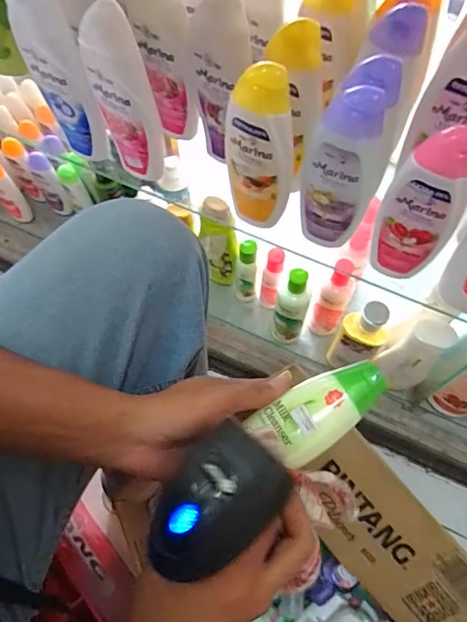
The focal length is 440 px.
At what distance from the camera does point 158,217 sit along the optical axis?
1.243 ft

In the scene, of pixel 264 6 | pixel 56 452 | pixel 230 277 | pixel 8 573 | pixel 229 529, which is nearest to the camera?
pixel 229 529

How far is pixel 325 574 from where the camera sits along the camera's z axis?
486 mm

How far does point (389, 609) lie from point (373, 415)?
0.886 ft

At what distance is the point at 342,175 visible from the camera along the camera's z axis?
397 millimetres

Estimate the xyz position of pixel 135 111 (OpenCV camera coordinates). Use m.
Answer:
(-0.093, -0.189, 0.449)

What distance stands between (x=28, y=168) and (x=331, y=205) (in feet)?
1.838

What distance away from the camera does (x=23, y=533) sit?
13.72 inches

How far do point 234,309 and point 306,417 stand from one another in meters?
0.458

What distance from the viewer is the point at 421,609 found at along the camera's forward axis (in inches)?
16.79

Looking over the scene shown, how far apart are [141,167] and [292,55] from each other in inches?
7.98

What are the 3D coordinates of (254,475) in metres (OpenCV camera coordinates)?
(0.012, 0.096, 0.246)

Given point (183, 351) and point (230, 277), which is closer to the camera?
point (183, 351)

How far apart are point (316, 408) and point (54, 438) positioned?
0.180 m

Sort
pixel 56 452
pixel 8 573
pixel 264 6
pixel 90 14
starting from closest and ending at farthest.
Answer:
pixel 56 452, pixel 8 573, pixel 90 14, pixel 264 6

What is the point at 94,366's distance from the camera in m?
0.352

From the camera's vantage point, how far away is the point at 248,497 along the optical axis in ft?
0.807

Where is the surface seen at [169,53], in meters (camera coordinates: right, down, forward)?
(-0.063, -0.254, 0.471)

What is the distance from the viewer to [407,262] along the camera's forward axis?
0.439 m

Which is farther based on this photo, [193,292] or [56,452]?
[193,292]

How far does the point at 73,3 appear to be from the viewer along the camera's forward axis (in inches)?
17.11

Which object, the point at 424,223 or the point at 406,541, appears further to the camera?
the point at 406,541
